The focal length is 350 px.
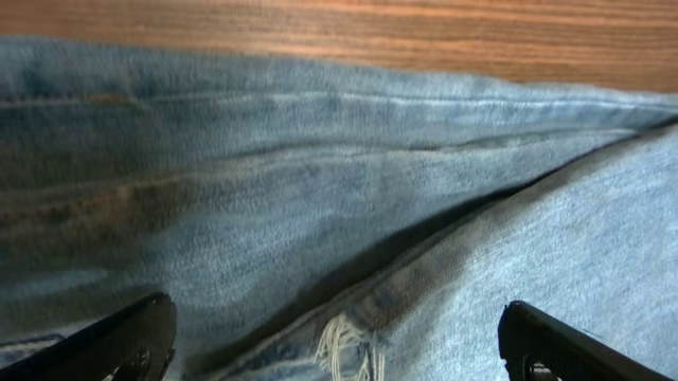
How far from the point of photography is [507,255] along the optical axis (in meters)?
0.141

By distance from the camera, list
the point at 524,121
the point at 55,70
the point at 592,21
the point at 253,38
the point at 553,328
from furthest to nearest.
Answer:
the point at 592,21
the point at 524,121
the point at 253,38
the point at 55,70
the point at 553,328

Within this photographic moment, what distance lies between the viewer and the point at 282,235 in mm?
121

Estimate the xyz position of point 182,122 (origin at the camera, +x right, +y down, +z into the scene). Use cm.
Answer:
(-5.4, -2.4, 11.7)

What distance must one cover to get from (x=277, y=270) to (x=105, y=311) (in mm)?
53

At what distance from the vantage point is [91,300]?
101 millimetres

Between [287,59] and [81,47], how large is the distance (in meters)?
0.064

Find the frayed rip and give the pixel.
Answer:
(344, 347)

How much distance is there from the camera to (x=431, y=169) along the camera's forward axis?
13.8 cm

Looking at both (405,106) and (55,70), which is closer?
(55,70)

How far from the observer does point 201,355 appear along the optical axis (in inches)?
4.56

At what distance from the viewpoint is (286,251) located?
12.4 centimetres

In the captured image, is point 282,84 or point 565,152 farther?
point 565,152

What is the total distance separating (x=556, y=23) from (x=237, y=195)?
0.187 m

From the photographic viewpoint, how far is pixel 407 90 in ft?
0.480

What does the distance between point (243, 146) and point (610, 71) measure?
215mm

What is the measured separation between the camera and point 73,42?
101 millimetres

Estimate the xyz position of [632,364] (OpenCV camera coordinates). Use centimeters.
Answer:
(5.3, 3.1, 6.1)
